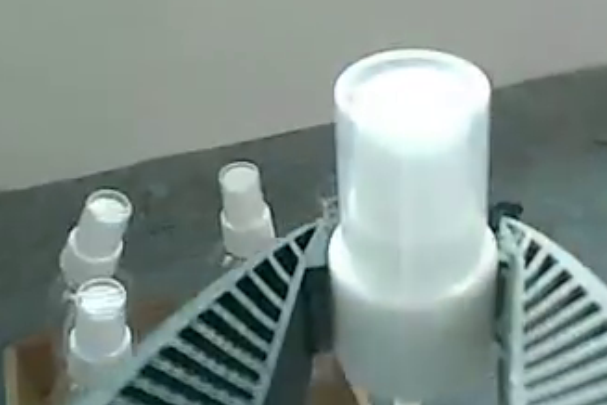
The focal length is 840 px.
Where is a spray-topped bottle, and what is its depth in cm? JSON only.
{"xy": [245, 220], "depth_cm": 36.4}
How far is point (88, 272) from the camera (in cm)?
34.0
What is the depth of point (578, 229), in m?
0.565
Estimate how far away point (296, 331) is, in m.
0.114
